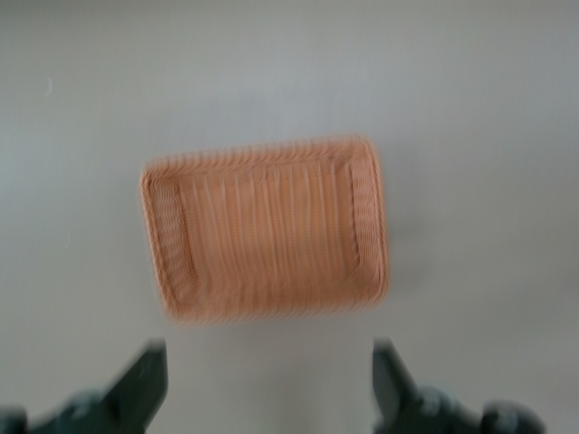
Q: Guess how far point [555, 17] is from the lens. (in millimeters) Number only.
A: 502
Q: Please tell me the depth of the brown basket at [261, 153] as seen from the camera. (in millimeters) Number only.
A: 491
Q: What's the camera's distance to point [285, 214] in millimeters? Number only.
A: 558
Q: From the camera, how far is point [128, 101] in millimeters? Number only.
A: 540
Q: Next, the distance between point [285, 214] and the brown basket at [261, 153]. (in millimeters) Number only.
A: 112
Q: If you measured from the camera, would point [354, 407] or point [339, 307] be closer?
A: point [339, 307]
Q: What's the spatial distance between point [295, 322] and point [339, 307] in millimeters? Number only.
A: 101
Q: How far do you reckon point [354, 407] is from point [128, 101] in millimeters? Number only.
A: 631
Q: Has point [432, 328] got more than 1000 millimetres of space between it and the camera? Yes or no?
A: No
